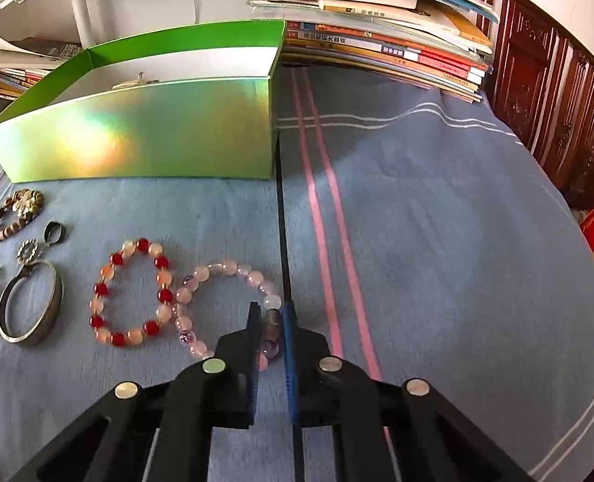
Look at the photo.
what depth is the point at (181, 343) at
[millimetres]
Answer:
Depth: 120 mm.
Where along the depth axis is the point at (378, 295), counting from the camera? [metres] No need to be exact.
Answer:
Close to 0.14 m.
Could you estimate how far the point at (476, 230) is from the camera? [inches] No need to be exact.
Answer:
It's roughly 7 in from the lens.
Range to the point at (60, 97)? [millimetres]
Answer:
Depth: 221 mm.
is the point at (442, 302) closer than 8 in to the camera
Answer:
yes
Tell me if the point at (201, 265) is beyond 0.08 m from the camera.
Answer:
yes
